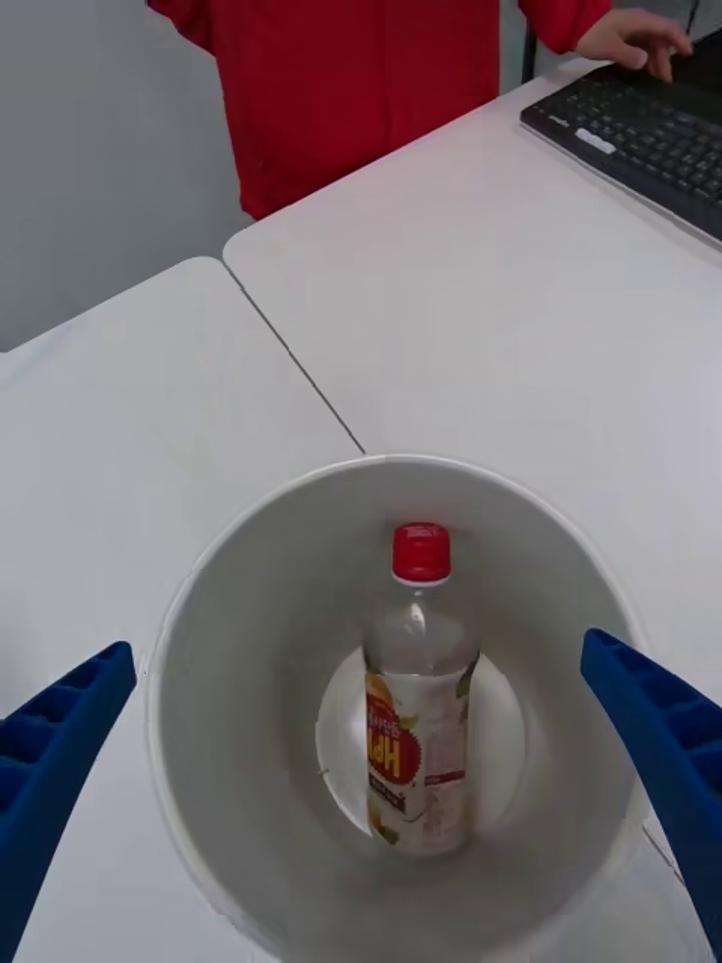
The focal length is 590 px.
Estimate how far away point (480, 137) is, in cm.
76.7
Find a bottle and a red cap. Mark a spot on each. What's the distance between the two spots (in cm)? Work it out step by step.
Bottle: at (420, 653), depth ≈ 30.9 cm
Red cap: at (420, 549), depth ≈ 31.5 cm
Gap in the image plane ≈ 5.4 cm
Depth gap = 31.5 - 30.9 = 0.6 cm
Straight-line distance = √(gap in the image plane² + depth gap²) = √(5.4² + 0.6²) = 5.4 cm
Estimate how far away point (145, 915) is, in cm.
40.9
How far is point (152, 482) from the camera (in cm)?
58.1
